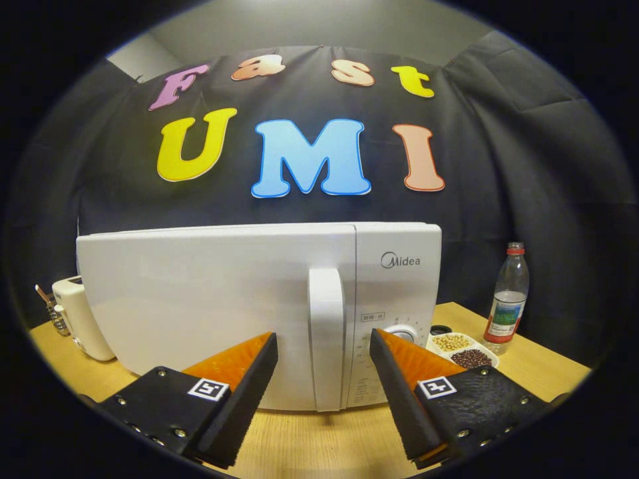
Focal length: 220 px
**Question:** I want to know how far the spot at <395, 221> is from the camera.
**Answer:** approximately 60.7 cm

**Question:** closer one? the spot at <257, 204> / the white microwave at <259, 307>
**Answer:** the white microwave at <259, 307>

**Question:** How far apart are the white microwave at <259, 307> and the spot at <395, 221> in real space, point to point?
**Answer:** approximately 54.9 cm

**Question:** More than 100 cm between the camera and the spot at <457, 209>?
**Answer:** no

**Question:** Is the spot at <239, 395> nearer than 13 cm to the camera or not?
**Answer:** yes

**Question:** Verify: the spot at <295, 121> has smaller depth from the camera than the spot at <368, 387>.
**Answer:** no

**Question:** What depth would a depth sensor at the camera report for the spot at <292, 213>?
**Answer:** approximately 58.6 cm

